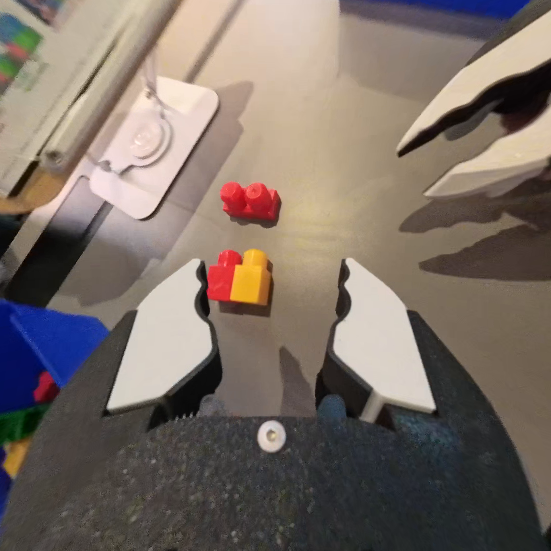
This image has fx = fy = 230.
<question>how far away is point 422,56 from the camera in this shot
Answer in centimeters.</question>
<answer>26.4</answer>
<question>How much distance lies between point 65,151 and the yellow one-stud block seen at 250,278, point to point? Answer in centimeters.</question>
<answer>20.1</answer>
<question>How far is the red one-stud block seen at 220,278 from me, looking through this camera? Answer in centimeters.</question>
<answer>24.9</answer>
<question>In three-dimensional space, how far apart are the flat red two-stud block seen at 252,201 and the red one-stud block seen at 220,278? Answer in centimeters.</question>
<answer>9.0</answer>
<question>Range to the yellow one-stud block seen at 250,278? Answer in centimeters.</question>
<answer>23.9</answer>
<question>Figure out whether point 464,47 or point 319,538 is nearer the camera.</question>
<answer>point 319,538</answer>
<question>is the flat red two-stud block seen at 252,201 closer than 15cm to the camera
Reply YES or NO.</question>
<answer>NO.</answer>
